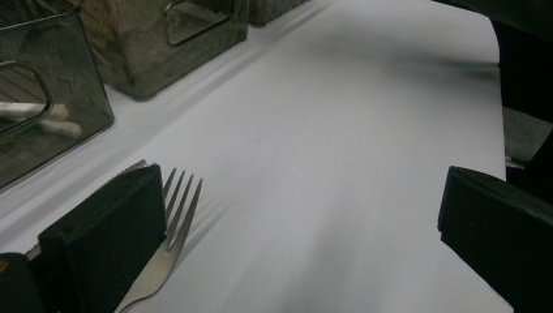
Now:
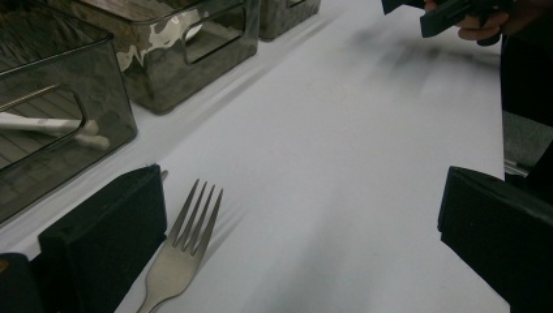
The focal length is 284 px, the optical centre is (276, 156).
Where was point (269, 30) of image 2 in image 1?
[260, 16]
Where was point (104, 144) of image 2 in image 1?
[76, 131]
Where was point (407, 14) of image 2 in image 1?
[406, 6]
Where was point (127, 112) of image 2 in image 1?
[101, 97]
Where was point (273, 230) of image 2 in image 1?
[258, 225]
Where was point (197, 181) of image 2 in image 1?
[174, 171]
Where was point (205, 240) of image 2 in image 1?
[182, 235]
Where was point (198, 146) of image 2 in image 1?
[181, 135]
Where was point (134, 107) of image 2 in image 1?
[111, 92]
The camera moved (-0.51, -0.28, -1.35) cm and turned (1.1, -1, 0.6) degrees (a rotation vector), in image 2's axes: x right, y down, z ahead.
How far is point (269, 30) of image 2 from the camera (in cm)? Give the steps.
In image 1: (260, 16)
Lens distortion: small
Corrected for the turn = (260, 16) rotated by (-1.1, 1, -0.6) degrees = (264, 23)
Parallax in y = 23 - 30 = -7 px, too small to triangulate
Depth by eye: about 33.6 cm
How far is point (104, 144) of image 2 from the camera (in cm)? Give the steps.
In image 1: (76, 131)
Lens distortion: small
Corrected for the turn = (76, 131) rotated by (-1.1, 1, -0.6) degrees = (83, 139)
Parallax in x = 83 - 104 = -21 px
Pixels from centre = 83 - 276 = -193 px
Depth = (focal length * move right - pixels from centre * move ahead) / parallax = (284 * (-0.51) - (-193) * (-1.35)) / (-21) = (-144.84 - 260.55) / (-21) = -405.39 / (-21) = 19.3 cm
